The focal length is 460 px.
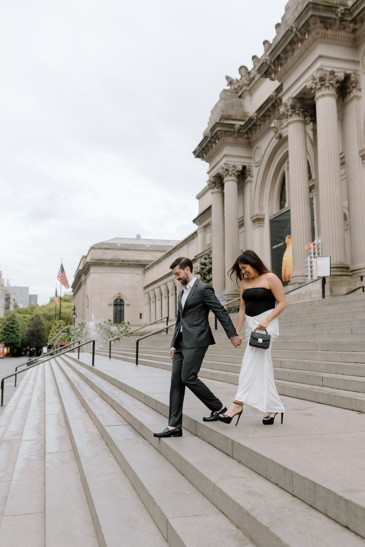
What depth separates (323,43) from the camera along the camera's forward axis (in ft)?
54.9

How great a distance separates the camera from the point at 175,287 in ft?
161

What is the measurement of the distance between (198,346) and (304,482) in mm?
1928

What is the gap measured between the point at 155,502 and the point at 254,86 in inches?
1053

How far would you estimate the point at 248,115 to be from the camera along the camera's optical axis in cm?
2638

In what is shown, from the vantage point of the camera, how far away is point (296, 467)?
282 cm

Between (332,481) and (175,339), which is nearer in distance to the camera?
(332,481)

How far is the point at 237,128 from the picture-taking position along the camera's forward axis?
25.2 m

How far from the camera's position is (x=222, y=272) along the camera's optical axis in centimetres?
2672

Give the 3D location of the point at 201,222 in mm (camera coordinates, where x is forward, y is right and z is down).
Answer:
(39812, 1681, -4474)

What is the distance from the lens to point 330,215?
52.5ft

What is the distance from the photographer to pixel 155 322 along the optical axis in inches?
713

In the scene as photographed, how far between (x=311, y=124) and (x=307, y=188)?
139 inches

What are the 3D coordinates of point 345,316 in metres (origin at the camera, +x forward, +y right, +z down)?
(10.02, 3.59, 0.95)

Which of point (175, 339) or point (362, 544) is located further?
point (175, 339)

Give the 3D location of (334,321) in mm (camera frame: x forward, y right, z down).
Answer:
(9133, 3047, 966)

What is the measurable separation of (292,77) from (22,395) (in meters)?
15.7

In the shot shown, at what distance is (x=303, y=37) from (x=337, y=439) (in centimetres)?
1721

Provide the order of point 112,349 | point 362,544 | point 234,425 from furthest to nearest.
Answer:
1. point 112,349
2. point 234,425
3. point 362,544

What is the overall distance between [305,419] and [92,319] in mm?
59092

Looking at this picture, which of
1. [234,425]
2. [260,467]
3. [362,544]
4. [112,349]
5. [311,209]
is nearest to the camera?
[362,544]

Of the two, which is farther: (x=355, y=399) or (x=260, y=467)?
(x=355, y=399)

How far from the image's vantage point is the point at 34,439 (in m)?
7.04
